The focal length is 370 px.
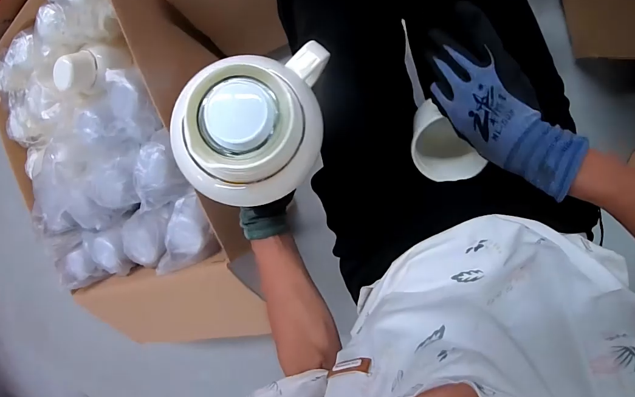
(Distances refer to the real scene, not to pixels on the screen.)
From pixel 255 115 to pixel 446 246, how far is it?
0.221 meters

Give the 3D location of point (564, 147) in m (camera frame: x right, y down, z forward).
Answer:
(0.214, -0.046, 0.269)

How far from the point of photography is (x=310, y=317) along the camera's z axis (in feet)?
1.381

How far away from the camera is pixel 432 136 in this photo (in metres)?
0.426

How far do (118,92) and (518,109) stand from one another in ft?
2.017

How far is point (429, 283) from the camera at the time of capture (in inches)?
13.36

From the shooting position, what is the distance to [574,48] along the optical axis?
0.558 meters

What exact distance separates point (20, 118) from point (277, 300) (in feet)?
2.508

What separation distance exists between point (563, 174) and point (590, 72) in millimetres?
529

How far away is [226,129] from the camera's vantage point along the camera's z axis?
21.1cm

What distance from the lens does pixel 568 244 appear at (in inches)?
10.97

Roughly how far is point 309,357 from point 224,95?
0.314m

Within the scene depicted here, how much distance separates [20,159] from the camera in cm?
70.9

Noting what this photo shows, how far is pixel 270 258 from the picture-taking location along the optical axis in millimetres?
448

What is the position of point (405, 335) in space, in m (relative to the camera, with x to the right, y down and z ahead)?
(0.071, 0.107, 0.275)

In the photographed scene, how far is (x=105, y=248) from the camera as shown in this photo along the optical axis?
2.339 ft

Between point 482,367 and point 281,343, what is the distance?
0.900 feet

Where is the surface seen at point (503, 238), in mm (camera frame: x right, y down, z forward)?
(167, 34, 302)
